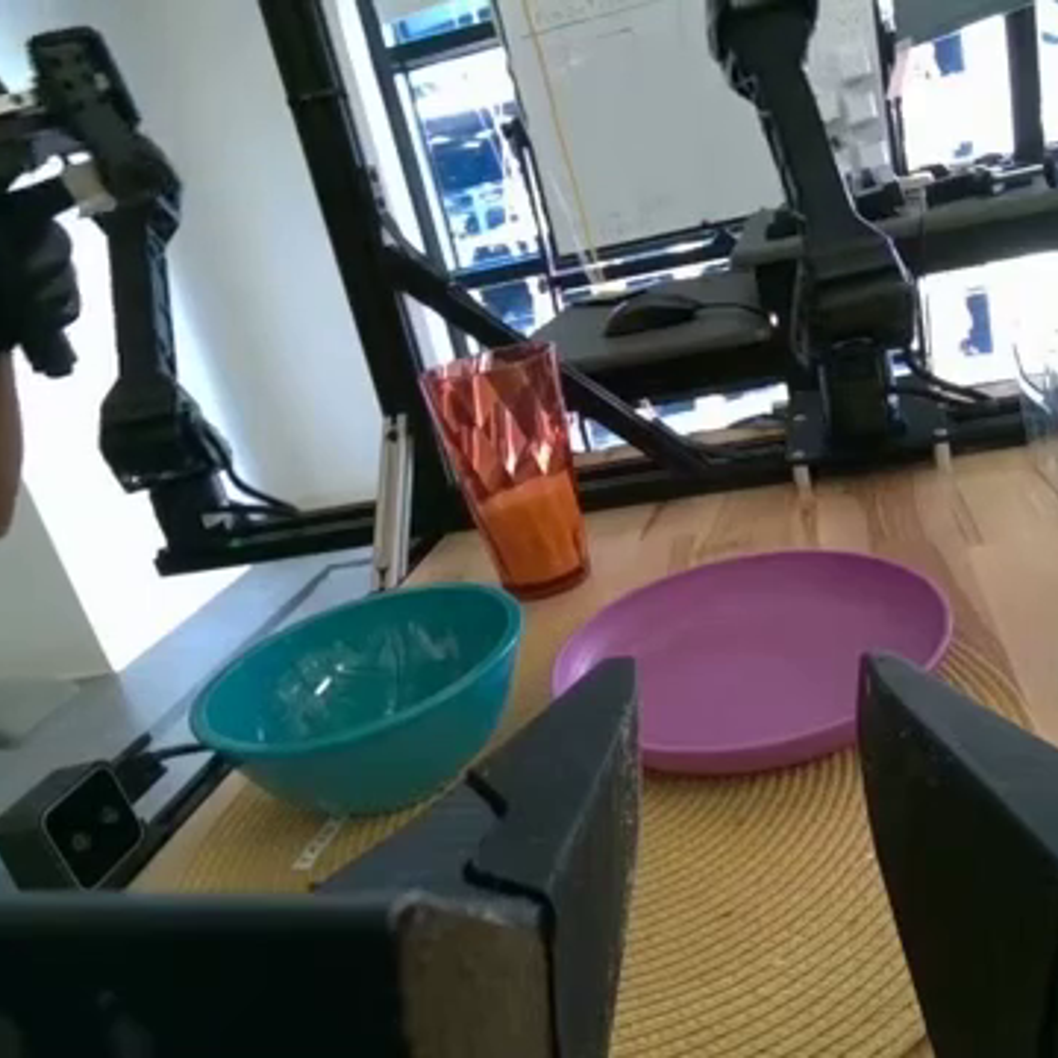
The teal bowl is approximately 122mm in width.
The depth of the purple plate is 514mm.
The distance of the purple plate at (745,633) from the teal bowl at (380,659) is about 193mm.
